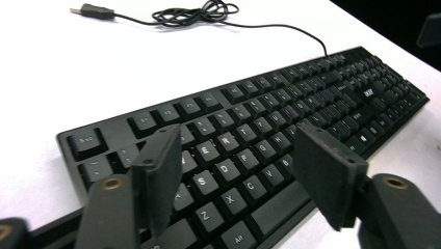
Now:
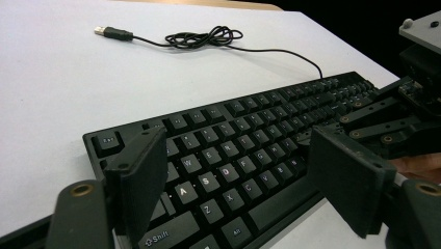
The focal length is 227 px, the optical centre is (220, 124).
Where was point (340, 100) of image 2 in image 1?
[347, 79]
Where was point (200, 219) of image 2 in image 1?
[197, 227]
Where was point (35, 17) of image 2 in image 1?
out of view
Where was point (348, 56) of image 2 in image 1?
[354, 30]
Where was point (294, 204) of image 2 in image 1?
[302, 202]
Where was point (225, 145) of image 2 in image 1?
[222, 138]
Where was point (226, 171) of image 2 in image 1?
[224, 168]
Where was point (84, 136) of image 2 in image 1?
[59, 135]
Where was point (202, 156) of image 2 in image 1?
[197, 152]
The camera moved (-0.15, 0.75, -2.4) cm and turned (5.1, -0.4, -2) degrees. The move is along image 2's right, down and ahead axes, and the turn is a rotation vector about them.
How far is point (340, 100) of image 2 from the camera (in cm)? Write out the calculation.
Same point in image 1: (347, 79)
Lens distortion: small
With the camera's turn undone = (347, 79) rotated by (-5.1, 0.4, 2) degrees = (349, 104)
Parallax in x = 349 − 340 = 9 px, too small to triangulate
Estimated depth ≈ 31.0 cm
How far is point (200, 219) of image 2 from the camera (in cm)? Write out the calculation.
Same point in image 1: (197, 227)
Lens distortion: small
With the camera's turn undone = (197, 227) rotated by (-5.1, 0.4, 2) degrees = (193, 251)
Parallax in y = 251 − 219 = 32 px
Pixels from centre = 251 − 124 = 127 px
Depth = (focal length × move down − pixels from centre × move ahead) / parallax = (227 × 0.75 − 127 × (-2.4)) / 32 = (170.25 − (-304.8)) / 32 = 475.05 / 32 = 14.8 cm
